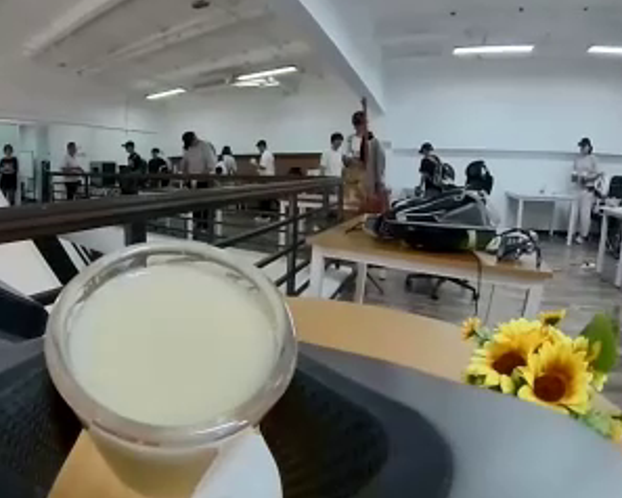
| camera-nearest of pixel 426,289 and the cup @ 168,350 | the cup @ 168,350 |
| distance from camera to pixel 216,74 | 17.3 feet |
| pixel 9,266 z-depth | 7.8 feet |
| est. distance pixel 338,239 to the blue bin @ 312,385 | blue bin not visible |
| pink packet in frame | false |
